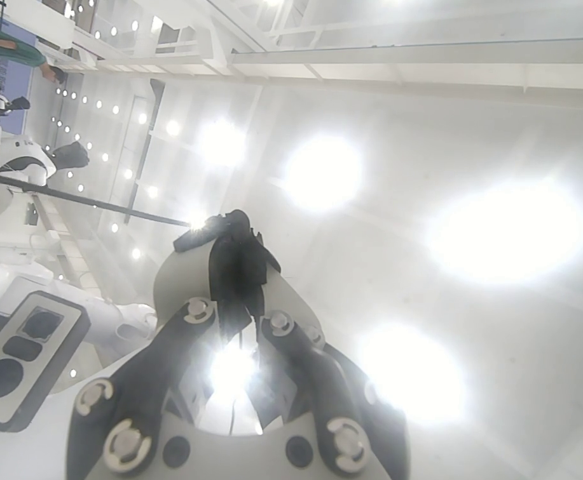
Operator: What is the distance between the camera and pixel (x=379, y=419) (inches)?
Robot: 2.9 in
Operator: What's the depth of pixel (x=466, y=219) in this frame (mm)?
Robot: 2139 mm
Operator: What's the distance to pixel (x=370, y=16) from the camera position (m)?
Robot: 2.904 m
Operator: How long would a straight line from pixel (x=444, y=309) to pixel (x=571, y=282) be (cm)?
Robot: 69.3 cm
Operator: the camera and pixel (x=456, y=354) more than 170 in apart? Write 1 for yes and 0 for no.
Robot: 0
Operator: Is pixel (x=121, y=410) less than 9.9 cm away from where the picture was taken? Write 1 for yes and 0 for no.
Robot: 1
